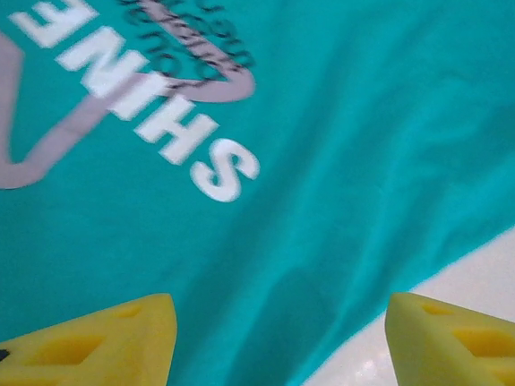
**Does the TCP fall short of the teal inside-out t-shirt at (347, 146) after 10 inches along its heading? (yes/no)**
No

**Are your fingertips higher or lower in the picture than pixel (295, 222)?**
Lower

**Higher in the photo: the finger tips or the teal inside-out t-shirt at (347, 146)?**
The teal inside-out t-shirt at (347, 146)

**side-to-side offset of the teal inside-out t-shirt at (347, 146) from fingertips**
Right by 1.6 inches

